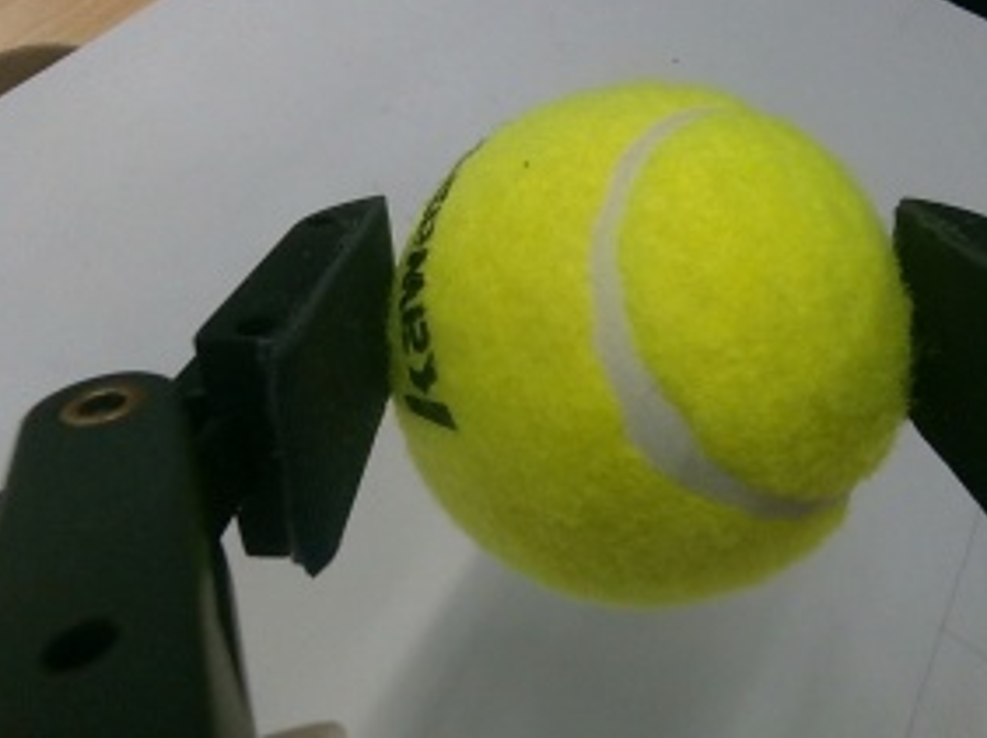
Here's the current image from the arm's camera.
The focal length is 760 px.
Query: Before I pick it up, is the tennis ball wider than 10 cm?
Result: no
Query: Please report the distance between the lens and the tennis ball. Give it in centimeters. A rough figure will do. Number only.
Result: 8
